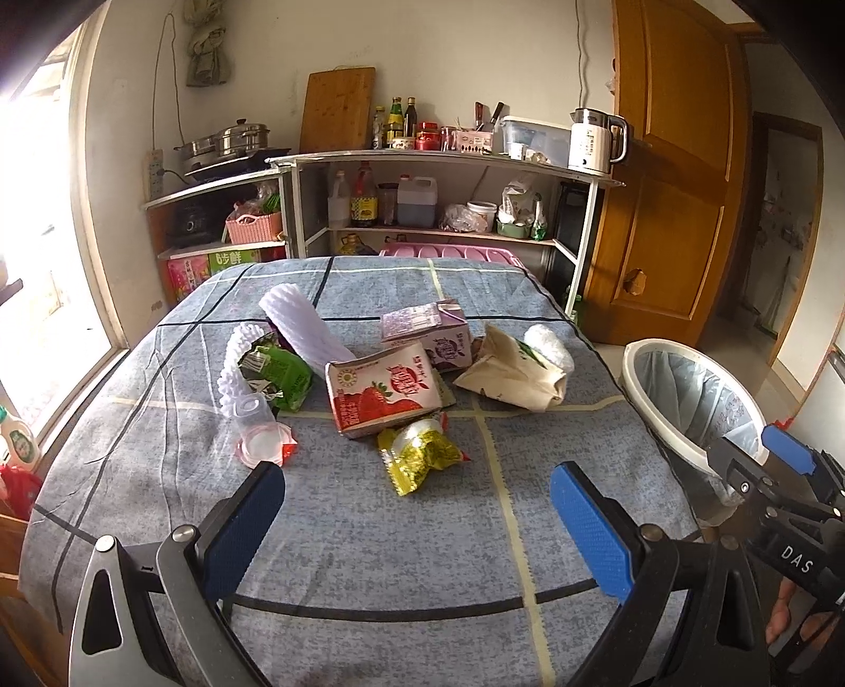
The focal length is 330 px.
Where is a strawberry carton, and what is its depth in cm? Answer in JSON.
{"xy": [382, 394], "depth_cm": 21.7}
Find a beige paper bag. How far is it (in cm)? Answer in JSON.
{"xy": [509, 372], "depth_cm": 26.6}
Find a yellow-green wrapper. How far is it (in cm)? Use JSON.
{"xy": [422, 460], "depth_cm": 19.6}
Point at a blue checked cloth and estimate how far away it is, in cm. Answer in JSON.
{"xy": [369, 554], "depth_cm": 15.9}
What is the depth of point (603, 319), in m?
1.251
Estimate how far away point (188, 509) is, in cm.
16.4
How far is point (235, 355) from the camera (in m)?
0.255
